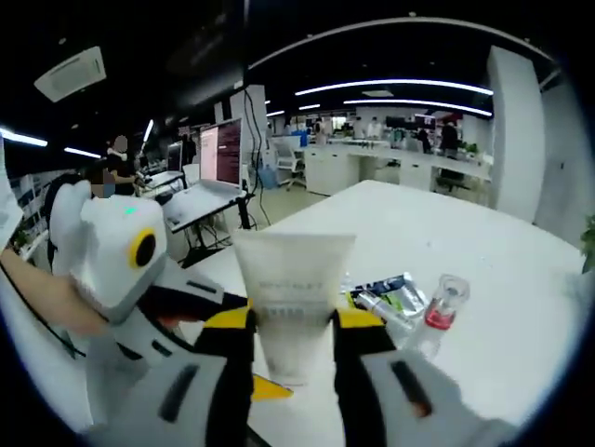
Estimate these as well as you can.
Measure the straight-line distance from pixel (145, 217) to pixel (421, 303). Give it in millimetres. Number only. 432
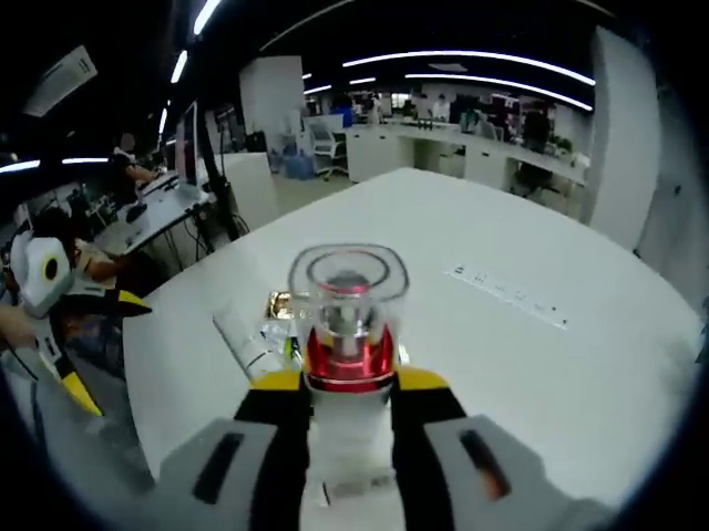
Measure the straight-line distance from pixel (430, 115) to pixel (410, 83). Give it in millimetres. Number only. 942
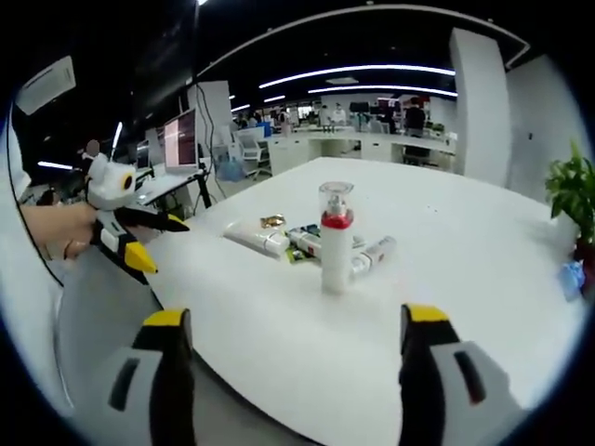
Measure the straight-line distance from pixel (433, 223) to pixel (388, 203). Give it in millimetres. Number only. 159
